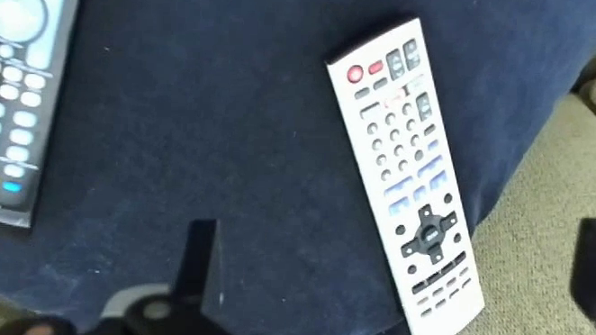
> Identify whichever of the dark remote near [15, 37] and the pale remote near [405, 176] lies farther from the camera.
the pale remote
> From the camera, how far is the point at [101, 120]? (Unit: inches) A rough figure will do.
~12 in
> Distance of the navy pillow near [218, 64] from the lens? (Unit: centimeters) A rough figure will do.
~31 cm
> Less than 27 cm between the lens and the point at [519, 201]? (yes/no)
no
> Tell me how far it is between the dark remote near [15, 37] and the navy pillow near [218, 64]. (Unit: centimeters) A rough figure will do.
~9 cm
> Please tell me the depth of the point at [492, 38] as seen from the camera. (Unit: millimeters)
~337 mm
